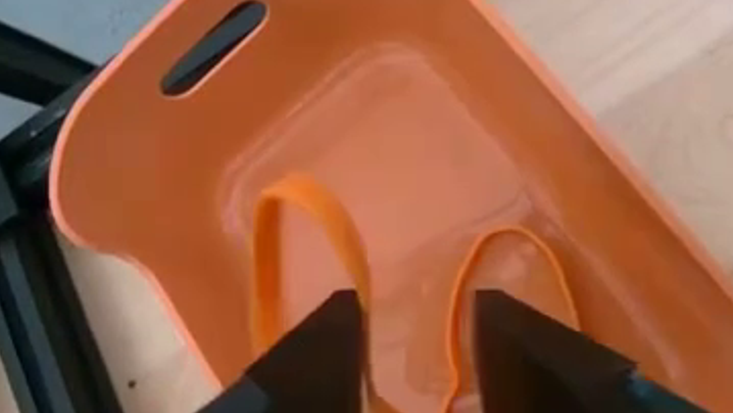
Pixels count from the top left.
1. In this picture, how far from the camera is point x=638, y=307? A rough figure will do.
Approximately 16cm.
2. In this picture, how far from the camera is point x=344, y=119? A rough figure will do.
Approximately 19cm.
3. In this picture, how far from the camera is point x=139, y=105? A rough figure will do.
Approximately 16cm.
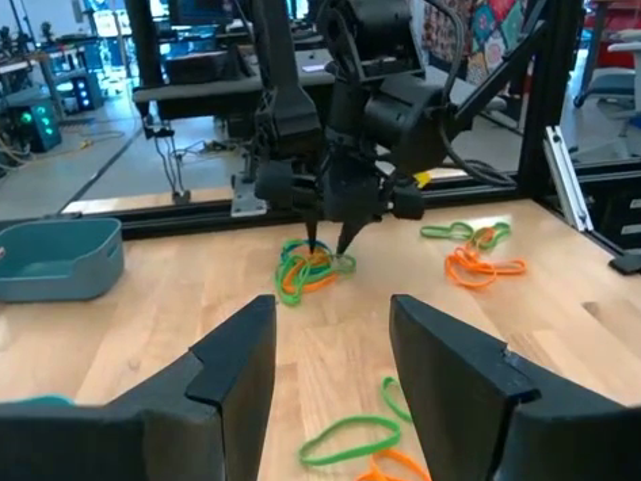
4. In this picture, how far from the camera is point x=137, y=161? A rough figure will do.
Approximately 386cm.
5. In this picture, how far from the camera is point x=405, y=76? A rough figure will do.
Approximately 39cm.
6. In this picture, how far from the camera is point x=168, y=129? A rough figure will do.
Approximately 100cm.
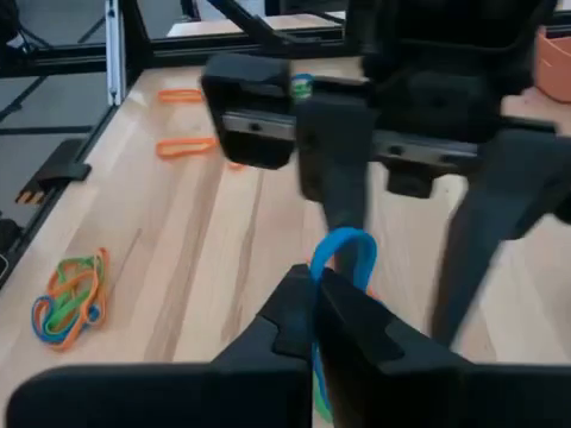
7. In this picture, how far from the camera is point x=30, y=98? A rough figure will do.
Approximately 231cm.
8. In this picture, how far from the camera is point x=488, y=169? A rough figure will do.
Approximately 13cm.
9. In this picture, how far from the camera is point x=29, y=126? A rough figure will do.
Approximately 208cm.
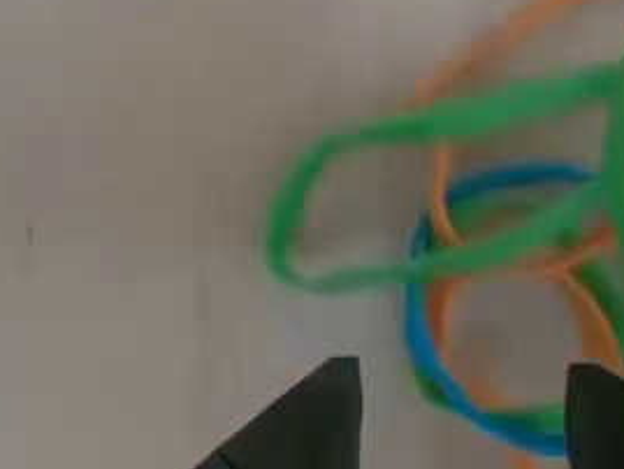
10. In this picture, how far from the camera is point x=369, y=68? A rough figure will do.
Approximately 13cm.
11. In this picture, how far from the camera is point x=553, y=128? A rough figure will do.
Approximately 13cm.
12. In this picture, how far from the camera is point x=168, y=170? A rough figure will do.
Approximately 13cm.
